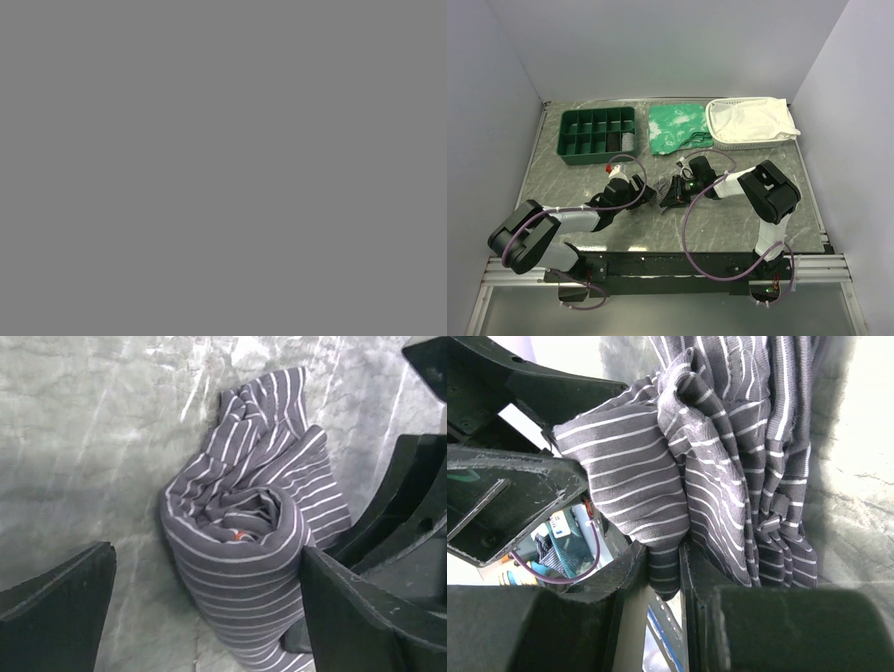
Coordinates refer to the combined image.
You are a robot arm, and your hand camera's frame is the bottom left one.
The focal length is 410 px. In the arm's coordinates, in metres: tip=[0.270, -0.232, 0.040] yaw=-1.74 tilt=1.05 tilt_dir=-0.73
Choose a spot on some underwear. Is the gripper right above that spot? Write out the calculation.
Underwear: at (249, 534)
Where the gripper would land: (187, 549)
Error right in the picture ≈ 0.027 m
Error up in the picture ≈ 0.005 m
Picture right, in the arm's axes = (cos(yaw), sin(yaw)) = (cos(-1.74), sin(-1.74)) = (-0.168, -0.986)
Picture up, in the arm's axes = (-sin(yaw), cos(yaw)) = (0.986, -0.168)
Move = error right * picture right + error up * picture up = 0.027 * (-0.168, -0.986) + 0.005 * (0.986, -0.168) = (0.000, -0.027) m
New position = tip + move = (0.270, -0.232) + (0.000, -0.027) = (0.270, -0.259) m
Length of the move = sqrt(0.000^2 + (-0.027)^2) = 0.027 m
Lined up (within 0.02 m)? 0.027 >= 0.02, so no
